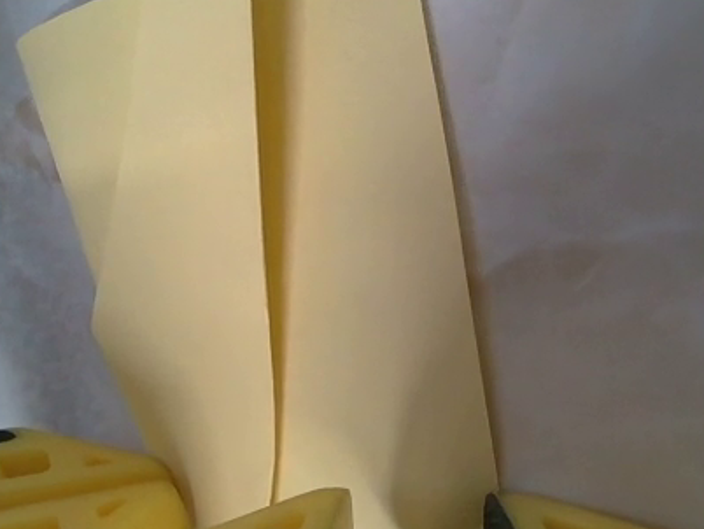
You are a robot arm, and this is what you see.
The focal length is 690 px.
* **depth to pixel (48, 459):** 0.151 metres.
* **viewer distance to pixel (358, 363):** 0.103 metres.
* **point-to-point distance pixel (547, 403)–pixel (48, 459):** 0.114 metres.
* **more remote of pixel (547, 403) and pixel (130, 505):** Pixel (130, 505).
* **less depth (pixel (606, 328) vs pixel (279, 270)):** Pixel (606, 328).
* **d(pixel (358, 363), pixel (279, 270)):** 0.020 metres.
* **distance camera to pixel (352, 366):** 0.104 metres.
